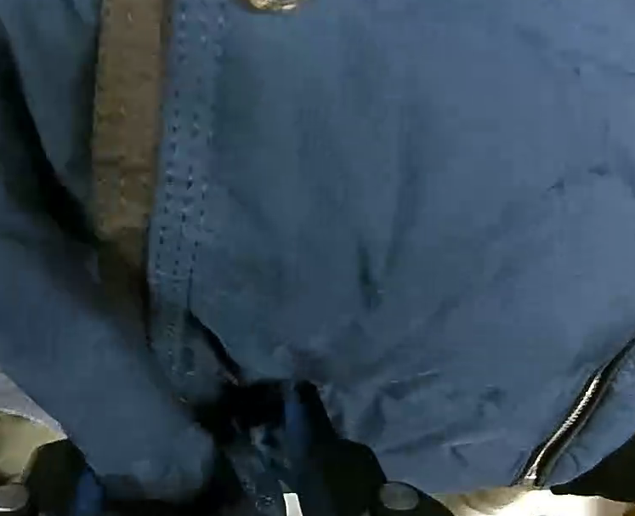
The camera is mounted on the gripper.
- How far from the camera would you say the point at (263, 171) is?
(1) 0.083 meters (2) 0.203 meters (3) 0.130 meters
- (1)
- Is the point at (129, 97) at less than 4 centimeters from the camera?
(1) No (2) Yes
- (1)
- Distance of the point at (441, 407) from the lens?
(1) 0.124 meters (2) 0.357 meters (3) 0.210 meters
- (1)
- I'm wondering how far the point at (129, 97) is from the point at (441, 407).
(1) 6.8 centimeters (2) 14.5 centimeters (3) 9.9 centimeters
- (3)
